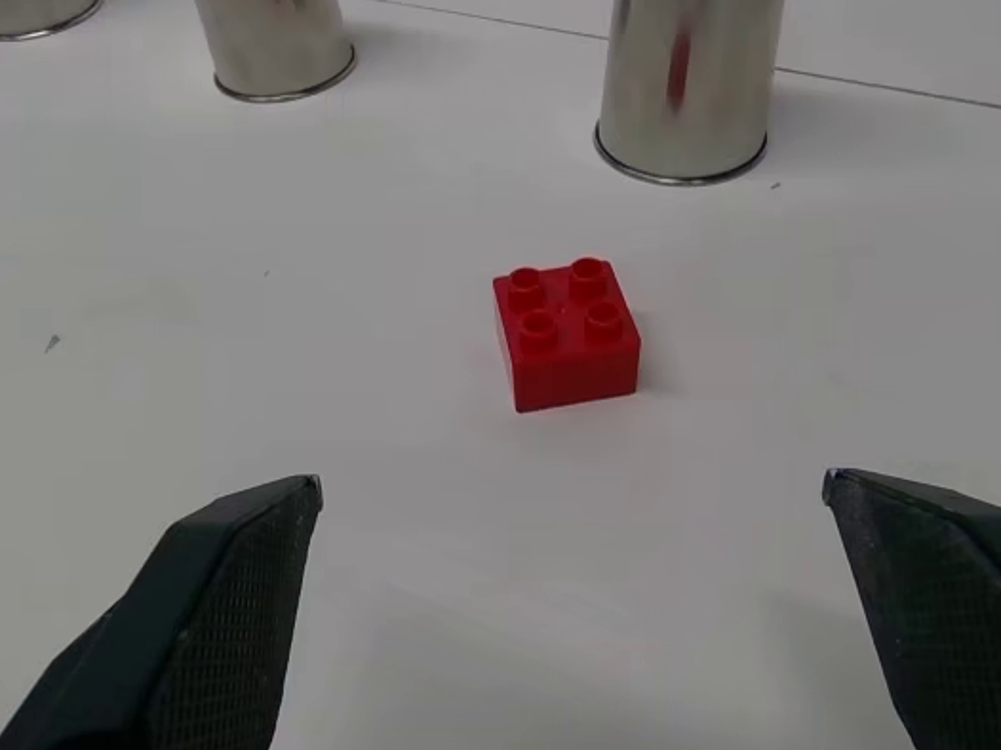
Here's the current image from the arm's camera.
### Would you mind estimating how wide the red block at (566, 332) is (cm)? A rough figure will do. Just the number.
3

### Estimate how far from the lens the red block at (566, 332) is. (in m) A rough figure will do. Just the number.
0.18

